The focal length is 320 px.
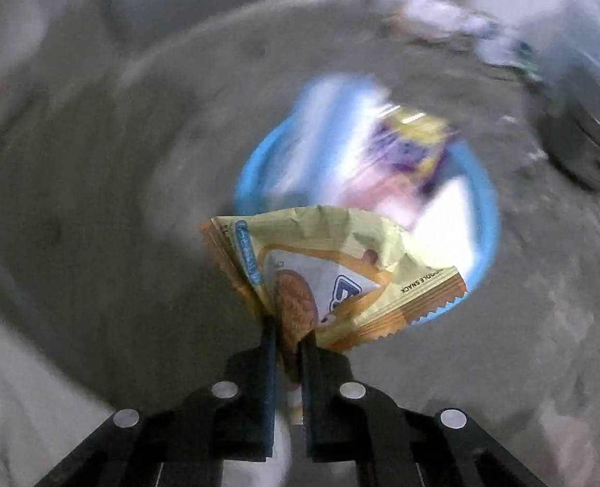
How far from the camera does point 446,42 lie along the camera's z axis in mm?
743

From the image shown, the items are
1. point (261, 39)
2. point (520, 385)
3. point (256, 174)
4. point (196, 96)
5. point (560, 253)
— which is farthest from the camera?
point (261, 39)

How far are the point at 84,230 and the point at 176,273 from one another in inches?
9.84

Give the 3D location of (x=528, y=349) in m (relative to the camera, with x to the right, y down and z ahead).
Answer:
(0.403, 0.183, 0.441)

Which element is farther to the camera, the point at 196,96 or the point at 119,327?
the point at 196,96

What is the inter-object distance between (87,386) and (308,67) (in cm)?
85.3

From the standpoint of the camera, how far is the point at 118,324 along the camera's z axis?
480 millimetres

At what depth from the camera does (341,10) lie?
2.889ft

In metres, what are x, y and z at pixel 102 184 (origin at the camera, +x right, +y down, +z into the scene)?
(-0.429, -0.132, 0.601)

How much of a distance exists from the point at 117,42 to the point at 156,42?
0.240 meters

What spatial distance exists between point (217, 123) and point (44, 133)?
58.9 cm

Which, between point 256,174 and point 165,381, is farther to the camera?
point 165,381

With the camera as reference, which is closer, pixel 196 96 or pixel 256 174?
pixel 256 174

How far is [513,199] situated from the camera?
1.848ft

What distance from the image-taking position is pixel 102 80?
0.774 m

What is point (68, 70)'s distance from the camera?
0.837 meters

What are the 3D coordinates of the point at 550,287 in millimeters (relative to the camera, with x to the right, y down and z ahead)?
(487, 83, 483)

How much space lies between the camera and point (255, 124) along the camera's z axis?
0.646 m

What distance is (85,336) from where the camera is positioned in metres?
0.469

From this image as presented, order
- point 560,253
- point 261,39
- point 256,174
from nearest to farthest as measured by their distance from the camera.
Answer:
point 256,174 < point 560,253 < point 261,39

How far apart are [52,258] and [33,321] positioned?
0.143m

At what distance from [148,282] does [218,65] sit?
23.50 inches

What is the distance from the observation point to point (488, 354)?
1.455 feet
